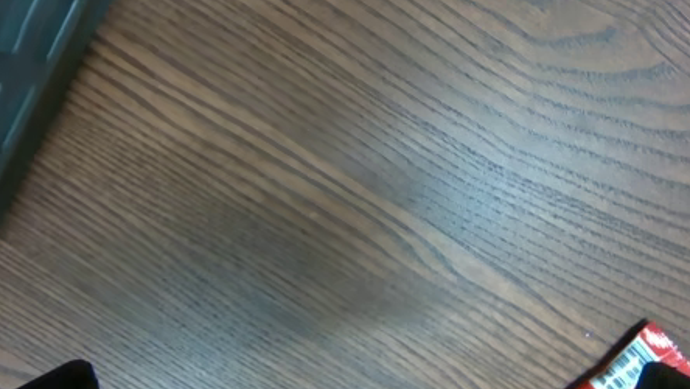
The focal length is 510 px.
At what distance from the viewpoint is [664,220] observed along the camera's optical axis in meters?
0.23

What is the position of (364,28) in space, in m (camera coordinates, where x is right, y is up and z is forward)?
(0.009, 0.074, 0.230)

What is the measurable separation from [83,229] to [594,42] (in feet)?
0.83

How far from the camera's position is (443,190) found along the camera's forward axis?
9.28 inches

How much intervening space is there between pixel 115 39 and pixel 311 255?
0.434 ft

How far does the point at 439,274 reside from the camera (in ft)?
0.79

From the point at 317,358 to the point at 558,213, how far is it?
13.5cm

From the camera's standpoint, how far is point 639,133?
23.2cm

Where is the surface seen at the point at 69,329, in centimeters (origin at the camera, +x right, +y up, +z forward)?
(-13.4, -6.5, 24.5)

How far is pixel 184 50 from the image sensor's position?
0.761ft

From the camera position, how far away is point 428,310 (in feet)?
0.79

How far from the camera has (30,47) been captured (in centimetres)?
17.6

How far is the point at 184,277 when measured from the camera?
0.793 ft

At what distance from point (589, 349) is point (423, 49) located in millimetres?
166

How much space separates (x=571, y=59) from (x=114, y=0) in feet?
0.68

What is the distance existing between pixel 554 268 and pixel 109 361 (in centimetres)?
22.1

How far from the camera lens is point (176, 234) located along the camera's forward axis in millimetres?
240

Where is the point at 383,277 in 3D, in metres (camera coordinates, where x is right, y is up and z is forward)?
(0.018, -0.040, 0.240)
